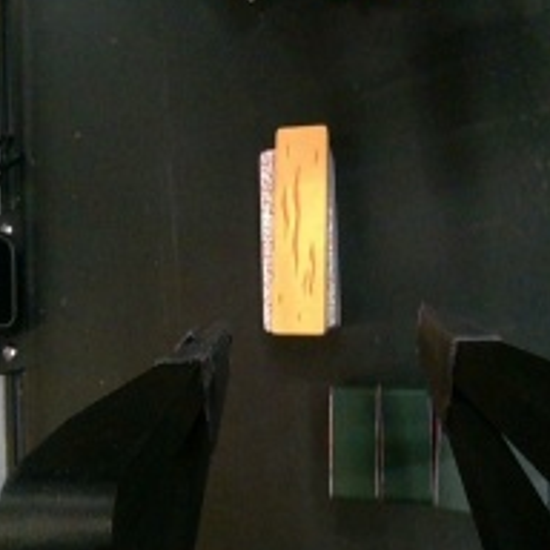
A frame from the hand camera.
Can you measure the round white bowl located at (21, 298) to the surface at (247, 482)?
not found
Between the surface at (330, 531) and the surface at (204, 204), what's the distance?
15.1 centimeters
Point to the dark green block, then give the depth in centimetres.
(385, 442), 20.1 centimeters
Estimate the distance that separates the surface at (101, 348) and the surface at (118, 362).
1.3 centimeters
